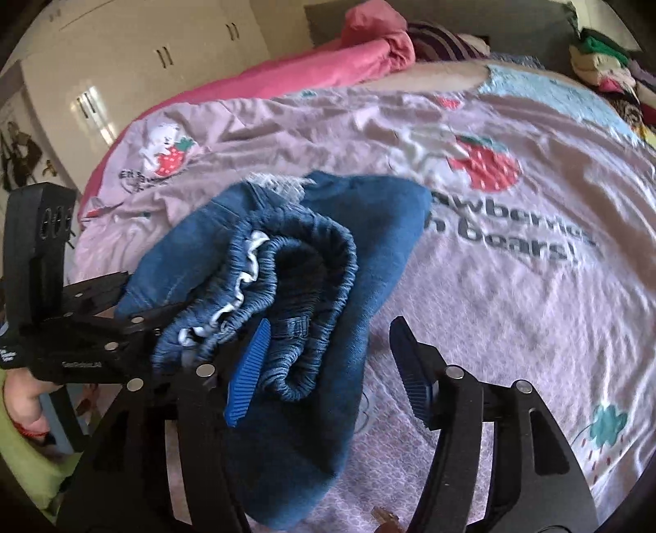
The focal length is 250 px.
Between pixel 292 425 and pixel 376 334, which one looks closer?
pixel 292 425

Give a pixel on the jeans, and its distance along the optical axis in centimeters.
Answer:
(369, 230), 13.2 centimeters

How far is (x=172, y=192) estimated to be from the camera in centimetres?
34.0

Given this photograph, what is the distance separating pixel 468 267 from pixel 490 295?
2.3cm

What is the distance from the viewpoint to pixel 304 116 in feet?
1.215

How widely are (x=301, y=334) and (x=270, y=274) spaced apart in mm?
29

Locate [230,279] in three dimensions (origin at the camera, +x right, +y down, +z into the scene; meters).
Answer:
(-0.042, 0.008, 0.102)

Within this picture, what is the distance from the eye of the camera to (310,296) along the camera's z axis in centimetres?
11.0

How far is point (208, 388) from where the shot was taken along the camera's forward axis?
0.063 meters

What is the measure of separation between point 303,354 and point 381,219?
0.081 metres

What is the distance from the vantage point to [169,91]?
1445mm

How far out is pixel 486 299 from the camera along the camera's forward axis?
0.122 meters

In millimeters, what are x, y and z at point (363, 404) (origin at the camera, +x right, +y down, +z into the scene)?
(17, 67, 104)

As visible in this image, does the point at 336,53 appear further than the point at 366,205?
Yes

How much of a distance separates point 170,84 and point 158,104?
1.454 meters

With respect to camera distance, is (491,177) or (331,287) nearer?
(331,287)

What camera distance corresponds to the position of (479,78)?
20.11 inches

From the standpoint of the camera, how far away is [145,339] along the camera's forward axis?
10.4 centimetres
